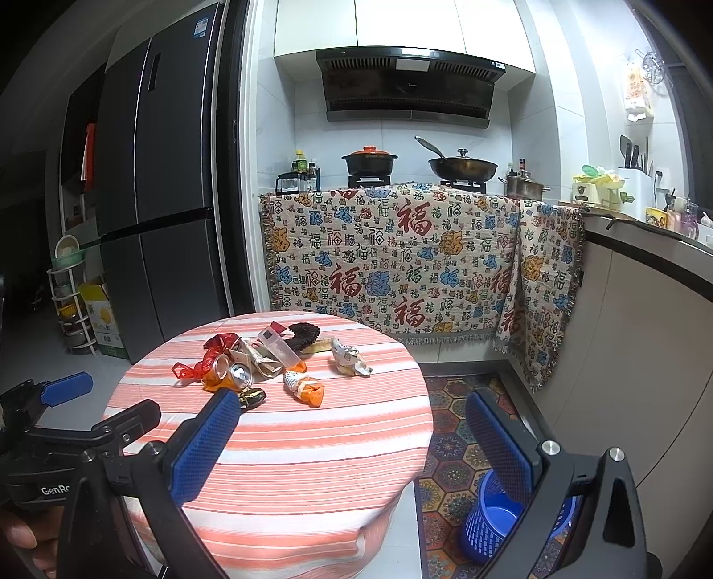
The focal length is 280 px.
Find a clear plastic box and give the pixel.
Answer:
(278, 346)

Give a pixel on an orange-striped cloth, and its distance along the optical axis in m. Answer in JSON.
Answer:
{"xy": [312, 455], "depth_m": 0.347}

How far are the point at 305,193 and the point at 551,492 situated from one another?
997mm

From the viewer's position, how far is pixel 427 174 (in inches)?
54.84

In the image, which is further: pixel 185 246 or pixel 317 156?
pixel 317 156

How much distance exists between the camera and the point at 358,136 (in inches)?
52.35

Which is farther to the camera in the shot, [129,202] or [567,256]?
[129,202]

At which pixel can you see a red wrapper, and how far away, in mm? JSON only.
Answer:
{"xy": [209, 357], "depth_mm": 496}

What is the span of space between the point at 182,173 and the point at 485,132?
1600 mm

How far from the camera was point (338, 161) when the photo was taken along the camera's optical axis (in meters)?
1.388

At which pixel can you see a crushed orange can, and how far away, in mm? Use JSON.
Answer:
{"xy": [231, 377], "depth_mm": 450}

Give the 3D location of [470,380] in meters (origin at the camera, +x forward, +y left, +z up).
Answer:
(1.177, -0.565, -0.350)

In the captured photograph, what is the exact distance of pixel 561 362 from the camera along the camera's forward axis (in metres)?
0.699

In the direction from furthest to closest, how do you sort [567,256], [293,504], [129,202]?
[129,202], [567,256], [293,504]

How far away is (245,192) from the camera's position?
85.4 cm

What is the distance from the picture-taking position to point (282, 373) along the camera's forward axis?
0.532 metres

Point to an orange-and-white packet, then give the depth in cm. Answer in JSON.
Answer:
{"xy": [305, 386], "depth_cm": 44.1}

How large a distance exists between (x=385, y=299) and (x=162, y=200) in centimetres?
103.4

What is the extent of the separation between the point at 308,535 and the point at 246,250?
35.86 inches

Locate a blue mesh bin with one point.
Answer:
(494, 522)

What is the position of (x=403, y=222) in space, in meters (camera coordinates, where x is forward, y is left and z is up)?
(0.907, -0.180, 0.290)

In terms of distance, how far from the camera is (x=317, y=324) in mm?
733

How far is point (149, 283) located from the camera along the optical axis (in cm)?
106.0
